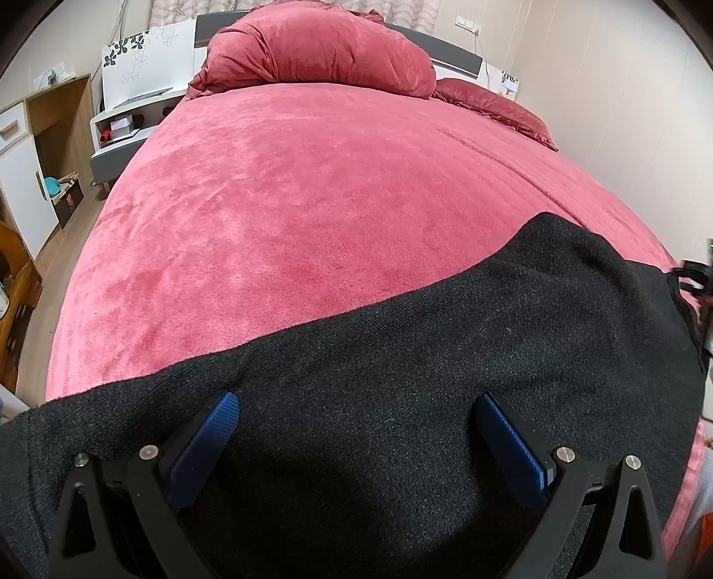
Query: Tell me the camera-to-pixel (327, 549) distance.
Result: Its depth is about 64 millimetres.
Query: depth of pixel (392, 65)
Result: Roughly 766 millimetres from the viewpoint.
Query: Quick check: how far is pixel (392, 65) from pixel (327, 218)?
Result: roughly 951 millimetres
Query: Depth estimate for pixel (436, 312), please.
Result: Pixel (436, 312) sits about 132 millimetres away.
